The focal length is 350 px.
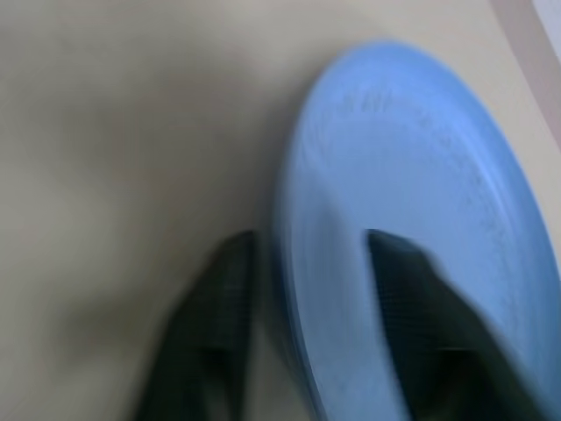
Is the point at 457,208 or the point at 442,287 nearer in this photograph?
the point at 442,287

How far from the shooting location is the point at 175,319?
2.92 inches

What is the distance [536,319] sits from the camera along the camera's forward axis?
0.197 metres

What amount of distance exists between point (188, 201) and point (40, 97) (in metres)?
0.044

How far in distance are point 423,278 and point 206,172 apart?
0.067m

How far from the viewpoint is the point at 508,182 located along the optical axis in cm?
21.9

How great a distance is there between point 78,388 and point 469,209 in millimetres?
206

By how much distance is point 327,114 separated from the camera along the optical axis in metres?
0.141

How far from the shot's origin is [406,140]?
6.82 inches

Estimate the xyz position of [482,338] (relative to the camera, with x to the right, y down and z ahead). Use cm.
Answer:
(3.9, 2.5, 6.7)

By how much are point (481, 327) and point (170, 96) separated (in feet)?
0.333

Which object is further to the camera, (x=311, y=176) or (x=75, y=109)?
(x=311, y=176)

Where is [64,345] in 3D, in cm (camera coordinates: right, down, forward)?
(-4.8, 2.9, 7.5)

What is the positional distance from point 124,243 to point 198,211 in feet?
0.072

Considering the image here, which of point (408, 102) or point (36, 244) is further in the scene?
point (408, 102)

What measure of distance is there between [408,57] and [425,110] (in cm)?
2.9

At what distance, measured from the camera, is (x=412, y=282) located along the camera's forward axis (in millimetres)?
77

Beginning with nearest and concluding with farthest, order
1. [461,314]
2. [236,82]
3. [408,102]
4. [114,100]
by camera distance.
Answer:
1. [461,314]
2. [114,100]
3. [236,82]
4. [408,102]

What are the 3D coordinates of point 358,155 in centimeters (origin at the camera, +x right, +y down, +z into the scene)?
(3.4, -2.4, 15.0)

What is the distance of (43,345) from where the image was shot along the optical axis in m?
0.073

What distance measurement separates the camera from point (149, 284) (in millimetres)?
88

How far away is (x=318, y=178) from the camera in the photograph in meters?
0.131

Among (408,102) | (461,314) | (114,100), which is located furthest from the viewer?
(408,102)
